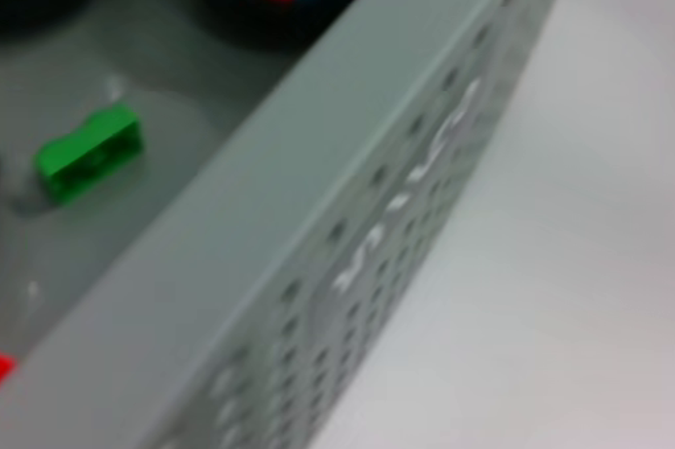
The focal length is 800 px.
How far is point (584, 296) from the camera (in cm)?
22.5
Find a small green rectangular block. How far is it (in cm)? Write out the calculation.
Location: (74, 161)
Endpoints: (44, 182), (138, 122)
Apparent span = √((138 - 44)² + (182 - 122)²) = 112 px
True span ≈ 3.3 cm
Depth = focal length · true span / apparent span = 800 · 3.3 / 112 = 23.6 cm
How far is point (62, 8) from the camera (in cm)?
27.9
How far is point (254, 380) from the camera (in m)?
0.10
